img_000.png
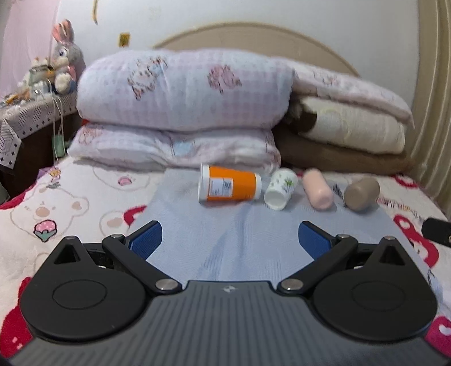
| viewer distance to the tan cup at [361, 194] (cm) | 44.7 |
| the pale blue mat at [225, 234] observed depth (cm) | 39.4 |
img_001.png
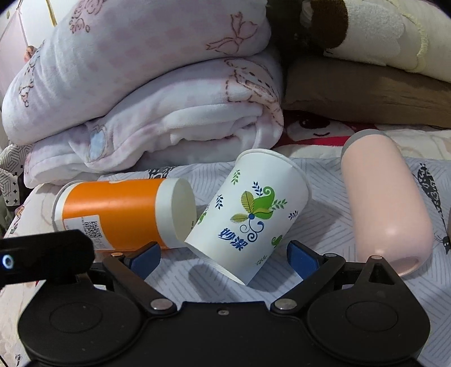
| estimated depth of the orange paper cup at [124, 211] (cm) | 15.5 |
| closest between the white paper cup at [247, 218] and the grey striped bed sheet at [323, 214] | white paper cup |
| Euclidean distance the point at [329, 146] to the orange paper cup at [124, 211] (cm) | 24.7 |
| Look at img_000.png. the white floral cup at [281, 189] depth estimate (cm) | 45.9 |
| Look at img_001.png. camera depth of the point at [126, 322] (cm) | 4.6 |
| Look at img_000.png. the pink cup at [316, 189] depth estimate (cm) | 47.4 |
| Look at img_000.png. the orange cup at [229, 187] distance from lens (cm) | 45.5 |
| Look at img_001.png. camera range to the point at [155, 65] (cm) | 21.3 |
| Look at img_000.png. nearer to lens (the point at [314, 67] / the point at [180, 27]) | point at [314, 67] |
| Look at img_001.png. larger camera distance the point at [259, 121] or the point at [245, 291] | point at [259, 121] |
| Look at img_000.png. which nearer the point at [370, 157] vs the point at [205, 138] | point at [205, 138] |
